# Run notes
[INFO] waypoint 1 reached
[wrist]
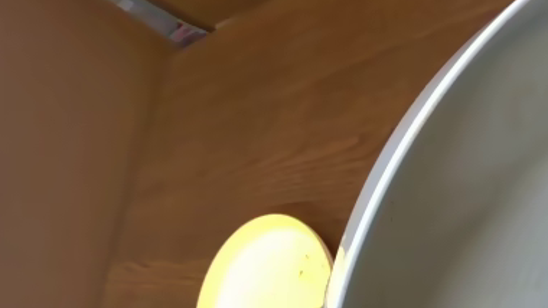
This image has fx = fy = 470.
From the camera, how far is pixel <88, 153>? 75.1 cm
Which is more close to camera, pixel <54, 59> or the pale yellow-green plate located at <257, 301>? the pale yellow-green plate located at <257, 301>
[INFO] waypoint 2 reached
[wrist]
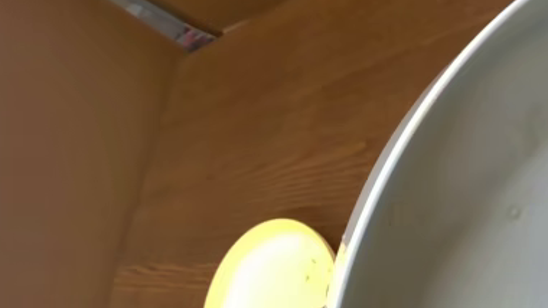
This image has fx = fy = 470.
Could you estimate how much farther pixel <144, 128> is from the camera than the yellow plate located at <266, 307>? 36.6 cm
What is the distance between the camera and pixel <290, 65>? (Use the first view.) 57.3 cm
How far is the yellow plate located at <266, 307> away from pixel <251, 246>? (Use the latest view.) 6.1 cm
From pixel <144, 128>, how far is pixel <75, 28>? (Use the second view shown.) 18.2 cm
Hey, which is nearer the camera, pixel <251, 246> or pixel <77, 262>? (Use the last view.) pixel <251, 246>
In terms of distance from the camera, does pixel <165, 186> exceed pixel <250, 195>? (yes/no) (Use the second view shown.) yes
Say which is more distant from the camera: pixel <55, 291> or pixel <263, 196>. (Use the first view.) pixel <55, 291>
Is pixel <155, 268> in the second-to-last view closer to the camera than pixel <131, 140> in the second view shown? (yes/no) yes
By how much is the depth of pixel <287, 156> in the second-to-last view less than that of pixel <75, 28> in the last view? 25.9 cm
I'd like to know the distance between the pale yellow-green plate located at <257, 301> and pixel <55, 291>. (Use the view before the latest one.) 38.3 cm
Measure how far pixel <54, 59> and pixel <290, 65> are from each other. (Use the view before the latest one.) 38.7 cm
